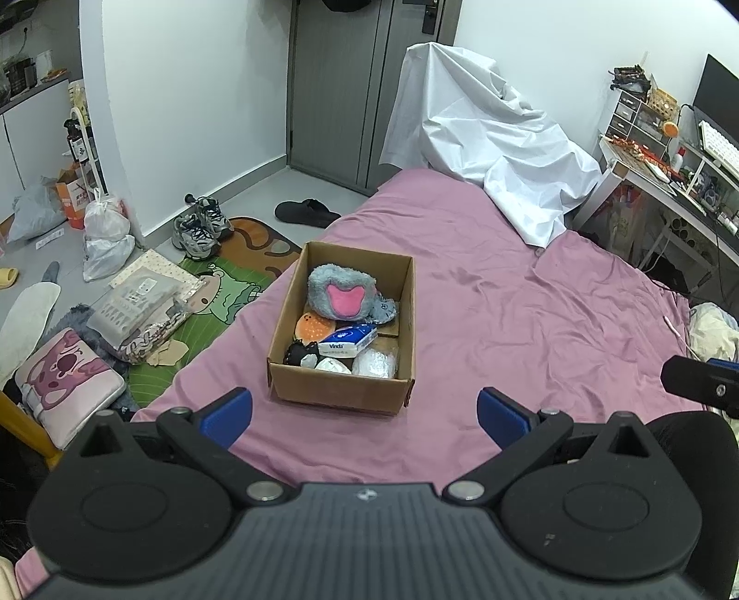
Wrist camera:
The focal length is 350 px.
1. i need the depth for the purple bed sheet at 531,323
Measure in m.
I'd say 0.513 metres.
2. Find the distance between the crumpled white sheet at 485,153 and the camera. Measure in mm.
It's roughly 843 millimetres from the lens.
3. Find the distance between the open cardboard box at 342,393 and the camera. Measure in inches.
It's roughly 14.2 inches from the lens.
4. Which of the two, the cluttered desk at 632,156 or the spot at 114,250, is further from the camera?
The spot at 114,250 is the more distant one.
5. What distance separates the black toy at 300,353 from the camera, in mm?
Approximately 403 millimetres.
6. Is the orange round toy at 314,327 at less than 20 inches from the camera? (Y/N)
Y
